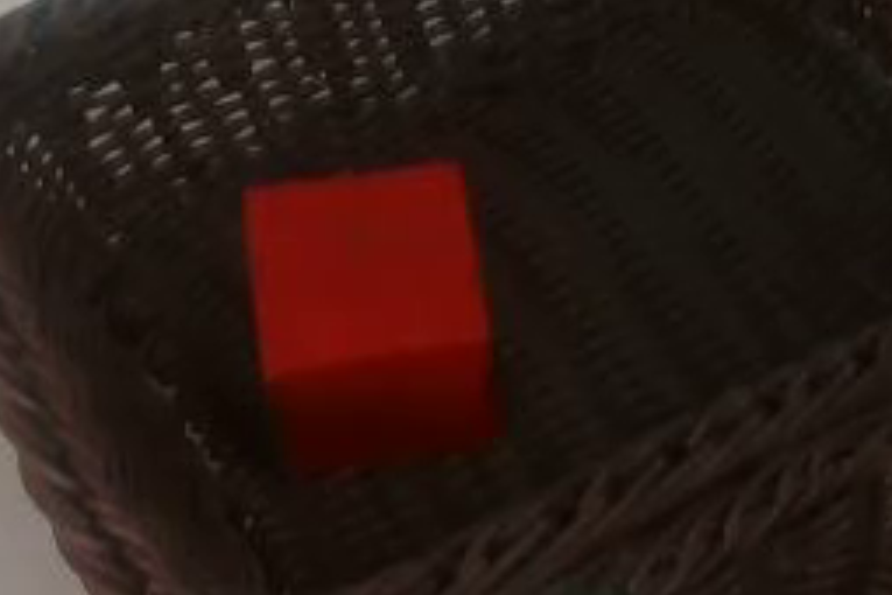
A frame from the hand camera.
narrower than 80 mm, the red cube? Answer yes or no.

Yes.

